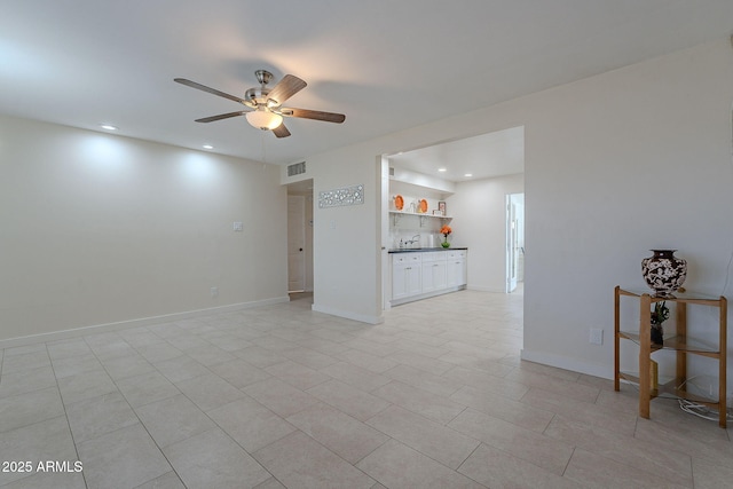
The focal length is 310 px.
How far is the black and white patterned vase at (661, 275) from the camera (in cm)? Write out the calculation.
Opposite edges: (641, 271), (687, 271)
Physical span ≈ 29.8 cm
Span in pixels = 687 − 641 = 46 px
Distance from the camera = focal length × physical span ÷ span in pixels = 310 × 29.8 ÷ 46 = 200.8 cm
